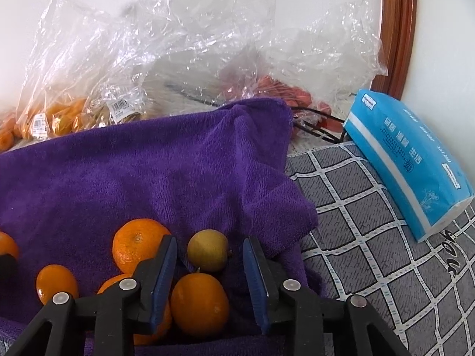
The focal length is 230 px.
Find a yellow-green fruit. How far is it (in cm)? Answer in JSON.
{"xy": [206, 250], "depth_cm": 12.8}
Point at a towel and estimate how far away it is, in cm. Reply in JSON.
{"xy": [146, 177], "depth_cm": 20.0}
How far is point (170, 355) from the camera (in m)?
0.08
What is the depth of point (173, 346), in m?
0.08
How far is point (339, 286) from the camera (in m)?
0.12
